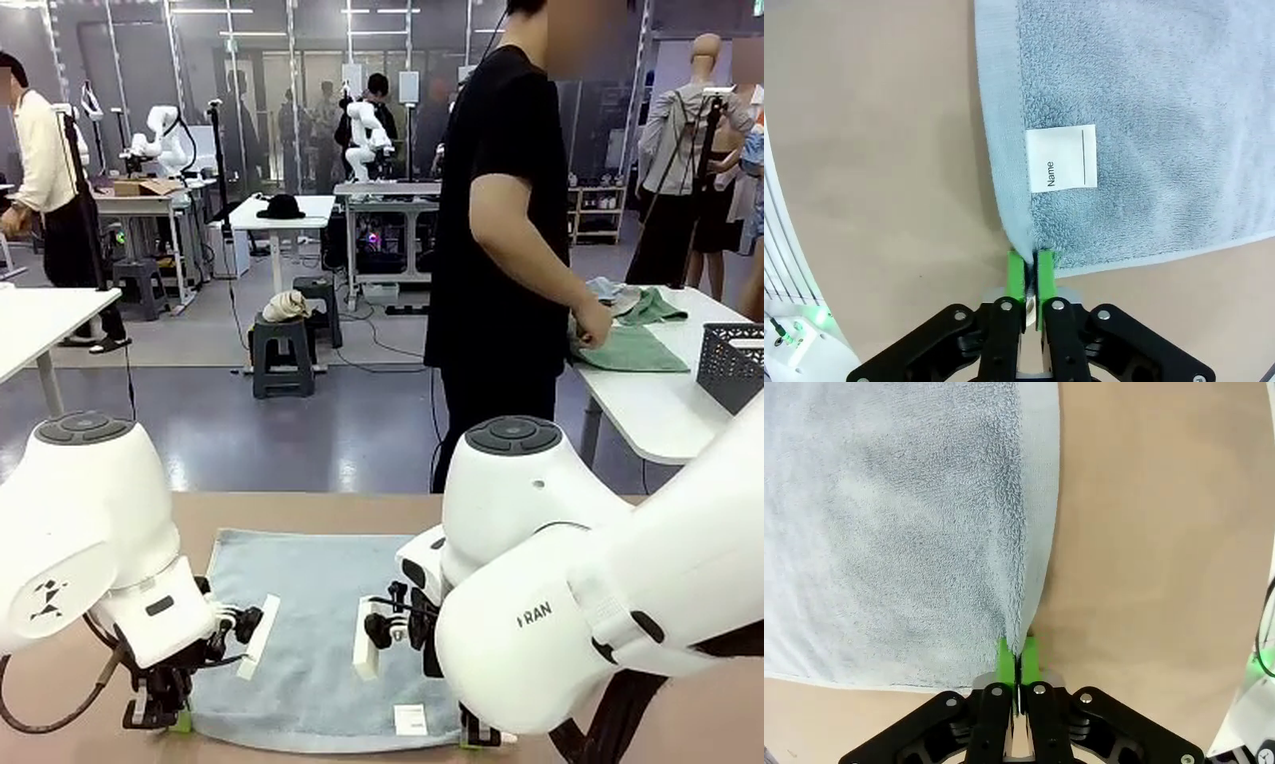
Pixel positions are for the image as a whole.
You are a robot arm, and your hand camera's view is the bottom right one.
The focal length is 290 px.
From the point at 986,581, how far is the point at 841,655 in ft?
0.399

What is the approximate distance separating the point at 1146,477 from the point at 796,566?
209 millimetres

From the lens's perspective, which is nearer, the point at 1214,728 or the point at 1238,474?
the point at 1238,474

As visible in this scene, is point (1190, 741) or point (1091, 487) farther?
point (1190, 741)

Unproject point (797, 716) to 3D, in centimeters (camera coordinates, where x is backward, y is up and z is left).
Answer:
(-21.0, -14.2, 22.8)

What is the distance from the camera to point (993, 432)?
4.66 inches

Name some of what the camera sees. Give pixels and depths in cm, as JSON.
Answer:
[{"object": "towel", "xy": [901, 534], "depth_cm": 13.8}]

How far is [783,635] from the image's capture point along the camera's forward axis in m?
0.171

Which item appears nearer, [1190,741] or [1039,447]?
[1039,447]

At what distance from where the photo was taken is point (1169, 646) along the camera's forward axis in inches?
5.92

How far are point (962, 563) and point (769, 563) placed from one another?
0.149 metres

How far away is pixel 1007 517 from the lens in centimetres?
13.0

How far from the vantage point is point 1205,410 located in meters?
0.105

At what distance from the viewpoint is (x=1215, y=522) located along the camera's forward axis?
124 mm

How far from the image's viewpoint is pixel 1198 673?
6.17 inches

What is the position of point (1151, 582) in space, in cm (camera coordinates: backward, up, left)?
(-13.8, -0.2, -6.8)

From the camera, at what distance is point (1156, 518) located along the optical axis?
0.127m

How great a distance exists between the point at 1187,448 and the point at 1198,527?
4.0 cm
